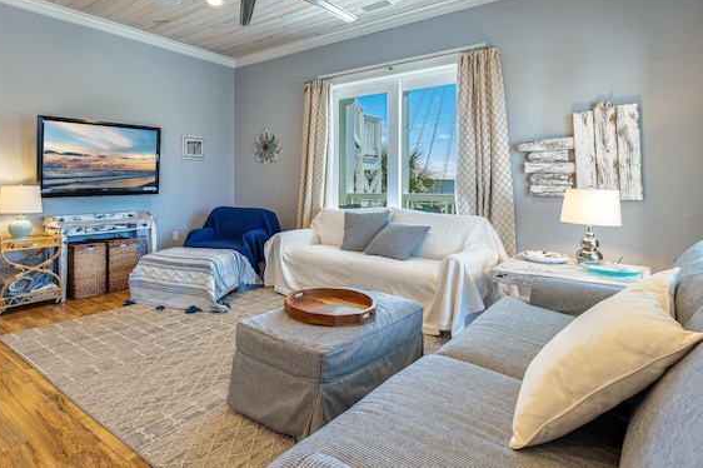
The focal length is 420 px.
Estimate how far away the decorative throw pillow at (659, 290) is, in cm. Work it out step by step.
Edges: (626, 289), (675, 289)
Real size ≈ 17.3 cm
Apparent size = 675 - 626 = 49 px
Distance from the camera = focal length * real size / apparent size = 420 * 17.3 / 49 = 148.3 cm
